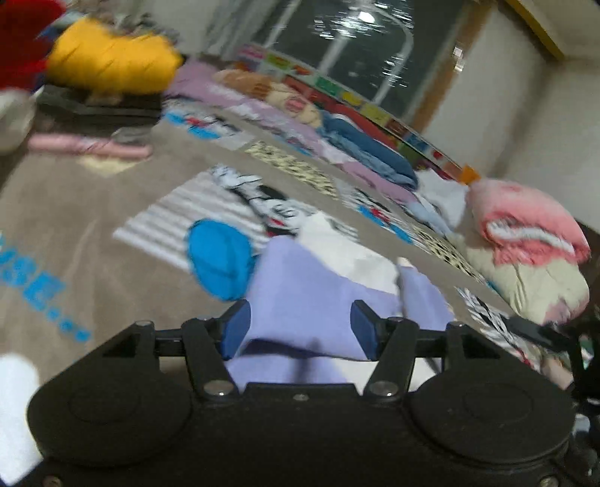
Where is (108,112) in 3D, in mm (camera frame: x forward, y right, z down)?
(269, -250, -167)

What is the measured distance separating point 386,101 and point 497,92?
3.119 ft

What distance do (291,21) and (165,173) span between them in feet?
5.349

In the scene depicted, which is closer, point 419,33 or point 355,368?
point 355,368

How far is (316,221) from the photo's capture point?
0.430 m

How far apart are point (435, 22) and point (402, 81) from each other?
59.4 centimetres

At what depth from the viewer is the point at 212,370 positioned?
66 mm

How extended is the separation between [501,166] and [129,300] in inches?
92.89

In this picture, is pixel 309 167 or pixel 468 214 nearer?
pixel 309 167

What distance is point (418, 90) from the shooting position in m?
1.605

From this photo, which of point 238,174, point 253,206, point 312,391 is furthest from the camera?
point 238,174

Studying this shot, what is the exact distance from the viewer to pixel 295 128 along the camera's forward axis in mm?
1222

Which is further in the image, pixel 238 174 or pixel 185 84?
pixel 185 84

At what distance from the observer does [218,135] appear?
2.263ft

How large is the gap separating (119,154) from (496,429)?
0.439 metres

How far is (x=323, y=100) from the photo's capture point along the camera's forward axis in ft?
5.142

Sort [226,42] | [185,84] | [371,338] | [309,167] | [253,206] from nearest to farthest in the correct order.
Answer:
[371,338] → [253,206] → [309,167] → [185,84] → [226,42]

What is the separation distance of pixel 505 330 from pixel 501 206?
1.930 feet

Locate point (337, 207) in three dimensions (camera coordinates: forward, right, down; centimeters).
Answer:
(63.8, 8.1, -7.7)

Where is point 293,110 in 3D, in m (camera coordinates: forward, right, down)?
(1.253, -0.039, -0.633)

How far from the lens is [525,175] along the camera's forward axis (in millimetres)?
1474

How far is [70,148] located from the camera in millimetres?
255

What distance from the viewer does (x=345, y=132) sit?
4.123 feet
